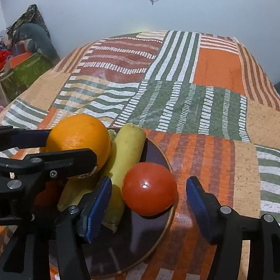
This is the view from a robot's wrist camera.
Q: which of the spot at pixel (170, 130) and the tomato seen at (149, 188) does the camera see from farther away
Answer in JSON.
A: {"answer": "spot at pixel (170, 130)"}
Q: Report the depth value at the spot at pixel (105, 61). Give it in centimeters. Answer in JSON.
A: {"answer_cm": 35.0}
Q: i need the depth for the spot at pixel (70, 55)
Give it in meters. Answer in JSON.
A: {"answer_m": 0.393}
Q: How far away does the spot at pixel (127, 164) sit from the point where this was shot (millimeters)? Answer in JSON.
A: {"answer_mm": 147}
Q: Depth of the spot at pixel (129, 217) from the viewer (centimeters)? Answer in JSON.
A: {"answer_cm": 13.9}
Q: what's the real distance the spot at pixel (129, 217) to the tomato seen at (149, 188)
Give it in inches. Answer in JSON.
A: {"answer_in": 1.9}
